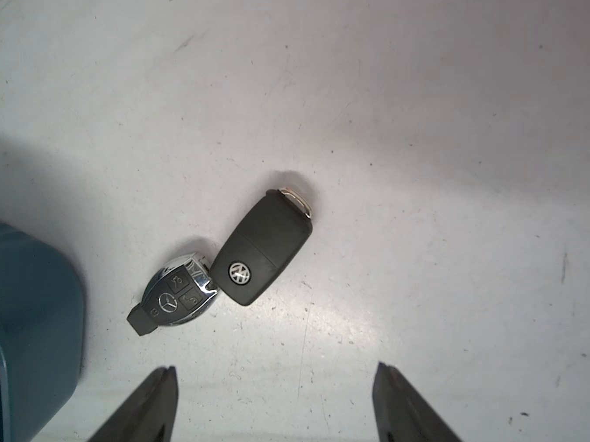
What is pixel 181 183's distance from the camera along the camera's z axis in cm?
17.3

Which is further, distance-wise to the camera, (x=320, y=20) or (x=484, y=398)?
(x=484, y=398)

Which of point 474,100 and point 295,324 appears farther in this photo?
point 295,324

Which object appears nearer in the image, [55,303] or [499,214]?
[499,214]

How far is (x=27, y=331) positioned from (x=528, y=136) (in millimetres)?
279

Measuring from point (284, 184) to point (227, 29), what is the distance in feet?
0.26

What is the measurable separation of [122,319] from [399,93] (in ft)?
0.74

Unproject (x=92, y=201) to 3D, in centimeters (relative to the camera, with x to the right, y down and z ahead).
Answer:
(-13.7, -1.3, 18.9)

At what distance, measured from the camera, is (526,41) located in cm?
12.7

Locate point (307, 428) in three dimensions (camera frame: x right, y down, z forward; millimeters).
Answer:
(7, 128, 199)

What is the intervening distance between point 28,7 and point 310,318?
0.797 feet

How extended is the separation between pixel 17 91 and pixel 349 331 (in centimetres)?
25.5

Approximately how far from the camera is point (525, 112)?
13.3cm

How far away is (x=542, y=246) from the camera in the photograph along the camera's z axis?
14.5 centimetres

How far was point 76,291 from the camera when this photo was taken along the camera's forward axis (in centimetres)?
20.3

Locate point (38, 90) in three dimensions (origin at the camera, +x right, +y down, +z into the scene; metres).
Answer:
(-0.165, -0.078, 0.177)

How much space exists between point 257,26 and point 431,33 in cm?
8.0

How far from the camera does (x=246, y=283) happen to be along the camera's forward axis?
0.16 m

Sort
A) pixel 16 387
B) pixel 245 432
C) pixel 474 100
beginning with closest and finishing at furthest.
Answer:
pixel 474 100
pixel 16 387
pixel 245 432

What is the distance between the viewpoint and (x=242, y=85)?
15.3cm

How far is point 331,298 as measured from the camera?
0.17m

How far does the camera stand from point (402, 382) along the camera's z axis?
0.09 meters

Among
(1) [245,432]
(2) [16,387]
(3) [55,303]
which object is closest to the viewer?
(2) [16,387]
